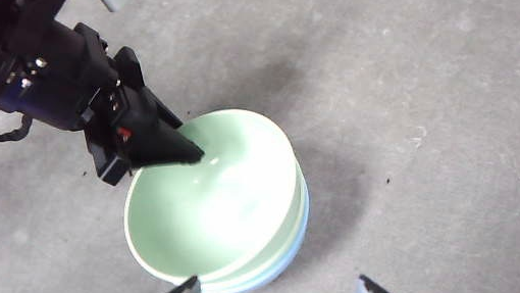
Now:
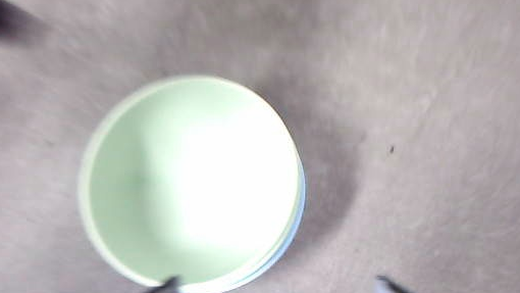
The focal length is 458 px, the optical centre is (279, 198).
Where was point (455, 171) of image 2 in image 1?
[443, 199]
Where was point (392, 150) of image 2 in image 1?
[388, 181]
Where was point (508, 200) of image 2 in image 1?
[490, 225]
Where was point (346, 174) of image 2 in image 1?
[347, 201]
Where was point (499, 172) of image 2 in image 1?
[482, 200]
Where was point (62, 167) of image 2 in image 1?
[95, 194]
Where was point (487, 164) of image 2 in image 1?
[472, 194]
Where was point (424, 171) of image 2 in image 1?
[416, 199]
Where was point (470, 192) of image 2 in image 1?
[457, 218]
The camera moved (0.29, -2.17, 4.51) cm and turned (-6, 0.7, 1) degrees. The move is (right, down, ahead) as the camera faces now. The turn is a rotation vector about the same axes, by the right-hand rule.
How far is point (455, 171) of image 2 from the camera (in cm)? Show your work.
Same point in image 1: (443, 199)
Lens distortion: small
With the camera's turn undone = (443, 199) rotated by (6, -0.7, -1) degrees = (437, 148)
Disparity in y = 148 - 171 = -23 px
Pixels from centre = 148 - 198 = -50 px
Depth = (focal length * move down - pixels from centre * move ahead) / disparity = (458 * (-2.17) - (-50) * 4.51) / (-23) = (-993.86 - (-225.5)) / (-23) = -768.36 / (-23) = 33.4 cm
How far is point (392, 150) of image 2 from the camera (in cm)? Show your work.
Same point in image 1: (388, 181)
Lens distortion: small
With the camera's turn undone = (388, 181) rotated by (6, -0.7, -1) degrees = (382, 131)
Disparity in y = 131 - 150 = -19 px
Pixels from centre = 131 - 198 = -67 px
Depth = (focal length * move down - pixels from centre * move ahead) / disparity = (458 * (-2.17) - (-67) * 4.51) / (-19) = (-993.86 - (-302.17)) / (-19) = -691.69 / (-19) = 36.4 cm
